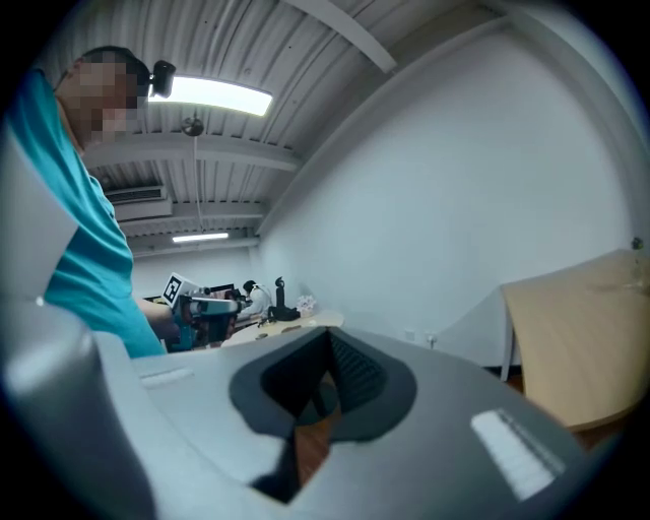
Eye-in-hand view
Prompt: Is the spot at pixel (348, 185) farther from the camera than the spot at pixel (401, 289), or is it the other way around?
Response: The spot at pixel (348, 185)

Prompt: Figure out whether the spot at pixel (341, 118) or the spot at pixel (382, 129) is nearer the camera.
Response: The spot at pixel (382, 129)

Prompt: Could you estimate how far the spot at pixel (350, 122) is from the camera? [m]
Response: 1.28m

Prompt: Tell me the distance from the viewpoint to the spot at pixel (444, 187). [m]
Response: 0.84m

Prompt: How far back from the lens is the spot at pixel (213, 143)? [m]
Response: 1.29m

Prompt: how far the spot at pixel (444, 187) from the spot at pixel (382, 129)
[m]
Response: 0.75m

